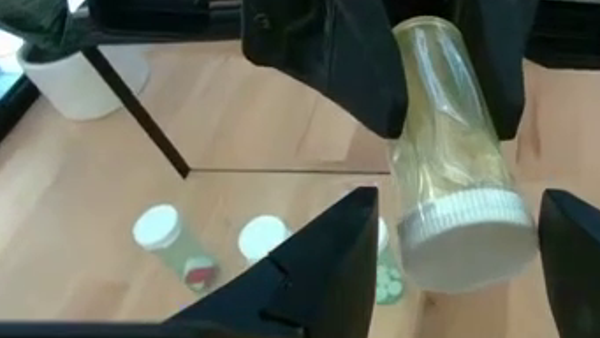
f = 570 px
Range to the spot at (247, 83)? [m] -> 0.594 m
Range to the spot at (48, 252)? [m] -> 0.528 m
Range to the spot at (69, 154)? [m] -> 0.607 m
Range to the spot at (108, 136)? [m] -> 0.607 m
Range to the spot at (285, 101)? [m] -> 0.556 m
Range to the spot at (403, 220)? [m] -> 0.106 m
